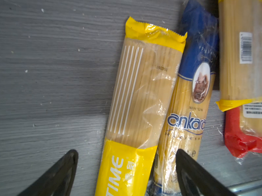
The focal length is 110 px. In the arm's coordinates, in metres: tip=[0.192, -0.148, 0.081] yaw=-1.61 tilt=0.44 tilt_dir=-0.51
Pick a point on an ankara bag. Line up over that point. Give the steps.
Ankara bag: pixel (190, 118)
Spot straight below the gripper: (115, 133)
Offset right in the image: about 0.109 m
Offset up in the image: about 0.011 m
Image right, in the arm's axes = (cos(yaw), sin(yaw)) = (cos(-1.61), sin(-1.61)) = (-0.039, -0.999)
Image up, in the arm's axes = (-sin(yaw), cos(yaw)) = (0.999, -0.039)
Move = offset right * image right + offset up * image up = 0.109 * (-0.039, -0.999) + 0.011 * (0.999, -0.039) = (0.007, -0.109) m
Goal = tip + move = (0.192, -0.148) + (0.007, -0.109) = (0.199, -0.257) m
Distance to move = sqrt(0.007^2 + (-0.109)^2) = 0.109 m
Lined up already (within 0.02 m)? 0.109 >= 0.02, so no
